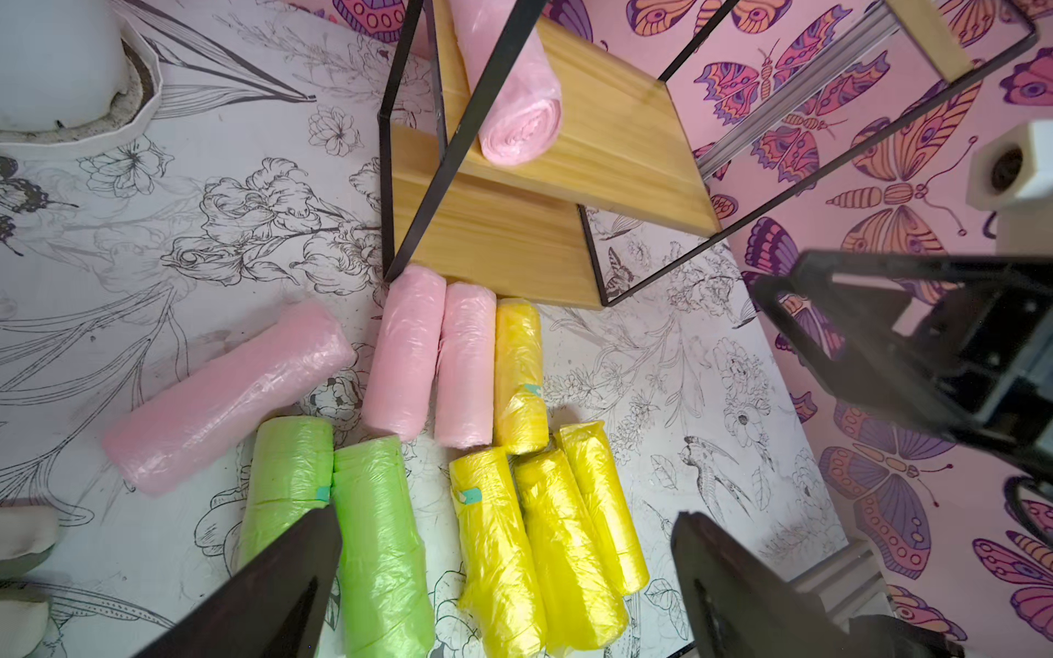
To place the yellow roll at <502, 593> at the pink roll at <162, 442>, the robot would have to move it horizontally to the left in the image.
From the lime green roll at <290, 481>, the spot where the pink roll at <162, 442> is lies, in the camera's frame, 6 centimeters left, 3 centimeters up and 2 centimeters back.
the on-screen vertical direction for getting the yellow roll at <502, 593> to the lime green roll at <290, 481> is up
